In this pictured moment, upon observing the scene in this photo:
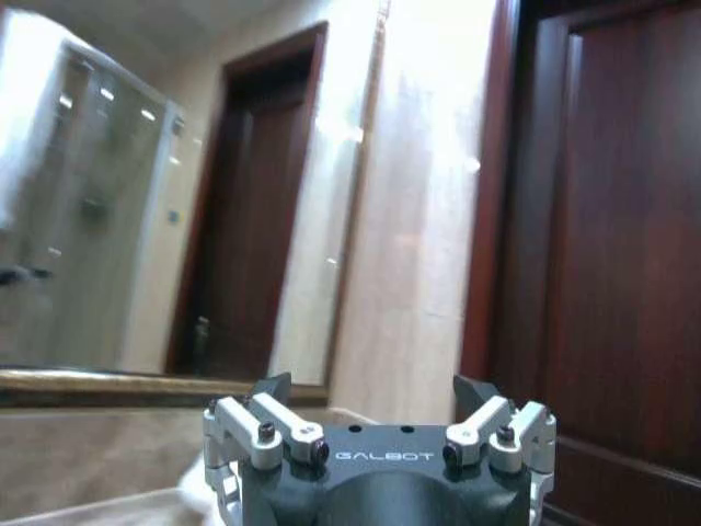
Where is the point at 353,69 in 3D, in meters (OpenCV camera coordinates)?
(-0.011, -0.573, 1.367)

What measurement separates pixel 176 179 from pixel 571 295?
186.6 centimetres

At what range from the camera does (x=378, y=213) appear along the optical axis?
1210mm

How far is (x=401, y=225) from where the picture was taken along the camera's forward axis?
1156 millimetres

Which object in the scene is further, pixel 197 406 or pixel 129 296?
pixel 129 296

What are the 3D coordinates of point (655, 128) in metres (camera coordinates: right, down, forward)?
(0.781, -0.271, 0.920)

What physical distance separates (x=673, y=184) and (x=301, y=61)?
1366 millimetres

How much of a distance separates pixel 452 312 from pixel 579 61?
678mm

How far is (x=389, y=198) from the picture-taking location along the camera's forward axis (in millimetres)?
1197

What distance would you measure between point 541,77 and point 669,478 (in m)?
0.86

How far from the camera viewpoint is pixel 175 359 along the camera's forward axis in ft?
5.43

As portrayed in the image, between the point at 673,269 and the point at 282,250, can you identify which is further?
the point at 282,250

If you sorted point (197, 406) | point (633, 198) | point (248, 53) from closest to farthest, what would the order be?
1. point (197, 406)
2. point (633, 198)
3. point (248, 53)

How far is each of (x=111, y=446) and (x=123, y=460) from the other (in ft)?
0.10

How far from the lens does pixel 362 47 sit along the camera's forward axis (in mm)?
1359

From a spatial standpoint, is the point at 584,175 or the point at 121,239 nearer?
the point at 584,175

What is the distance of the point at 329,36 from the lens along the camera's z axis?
1.48 m

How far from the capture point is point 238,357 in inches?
60.35

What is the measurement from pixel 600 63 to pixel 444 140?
46.0cm

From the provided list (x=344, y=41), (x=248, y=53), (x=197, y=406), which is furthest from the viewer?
(x=248, y=53)

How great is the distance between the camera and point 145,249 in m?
1.92

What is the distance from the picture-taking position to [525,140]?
109.0 cm

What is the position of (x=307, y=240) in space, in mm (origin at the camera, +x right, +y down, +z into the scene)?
(-181, -75, 1315)
